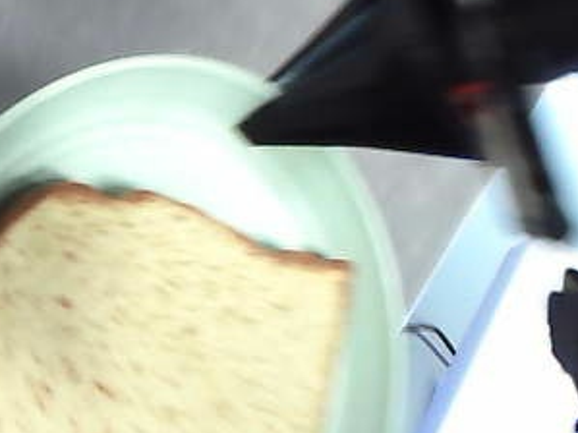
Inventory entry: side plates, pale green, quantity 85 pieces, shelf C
how far between the bread at <142, 395> and the point at <565, 335>
The segment joining the bread at <142, 395> and the point at <565, 335> has a length of 15.7 cm.

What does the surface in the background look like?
A plain grey surface

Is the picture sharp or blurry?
It is blurry, with visible motion blur.

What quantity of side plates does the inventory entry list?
85 pieces

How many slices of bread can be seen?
There is one slice of bread in view.

